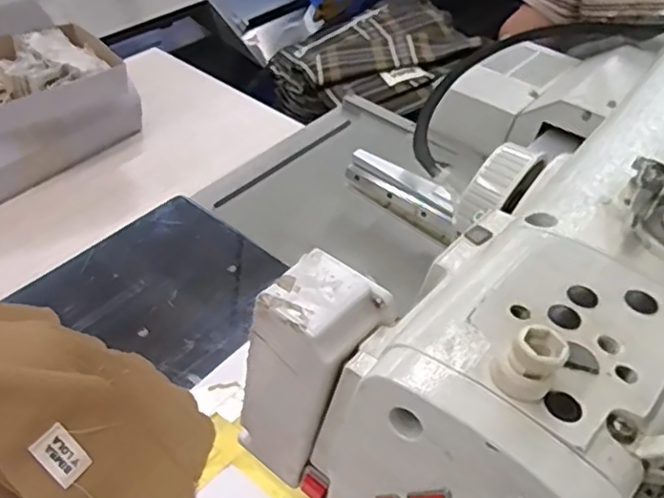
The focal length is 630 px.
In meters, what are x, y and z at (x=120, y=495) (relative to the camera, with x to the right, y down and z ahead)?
(-0.150, 0.176, 0.418)

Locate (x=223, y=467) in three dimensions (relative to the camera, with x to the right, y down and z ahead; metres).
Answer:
(-0.084, 0.168, 0.467)

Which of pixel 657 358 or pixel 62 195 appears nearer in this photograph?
pixel 657 358

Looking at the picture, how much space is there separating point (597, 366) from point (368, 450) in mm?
91

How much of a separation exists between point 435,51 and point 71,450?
84.0 cm

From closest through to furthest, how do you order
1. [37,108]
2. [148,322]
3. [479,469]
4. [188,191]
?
[479,469], [148,322], [37,108], [188,191]

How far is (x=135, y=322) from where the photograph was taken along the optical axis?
548mm

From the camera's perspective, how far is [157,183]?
2.405 feet

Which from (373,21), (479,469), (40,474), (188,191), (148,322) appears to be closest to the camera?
(479,469)

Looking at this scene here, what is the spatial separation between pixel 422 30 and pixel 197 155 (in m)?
0.47

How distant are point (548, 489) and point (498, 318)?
2.73 inches

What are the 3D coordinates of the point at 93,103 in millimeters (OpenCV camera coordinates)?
(-283, -174, 705)

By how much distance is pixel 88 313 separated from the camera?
1.787 feet

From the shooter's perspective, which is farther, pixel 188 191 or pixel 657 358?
pixel 188 191

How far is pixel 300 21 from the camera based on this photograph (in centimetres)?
149.5

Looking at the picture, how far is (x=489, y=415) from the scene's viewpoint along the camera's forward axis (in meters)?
0.24

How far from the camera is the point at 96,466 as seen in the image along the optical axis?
417mm

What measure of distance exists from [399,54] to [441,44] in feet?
0.23

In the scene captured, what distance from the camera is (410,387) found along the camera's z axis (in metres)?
0.25

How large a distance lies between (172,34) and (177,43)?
0.160ft

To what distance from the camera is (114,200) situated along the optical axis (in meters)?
0.69

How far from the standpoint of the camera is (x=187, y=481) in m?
0.45

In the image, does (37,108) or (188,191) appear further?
(188,191)
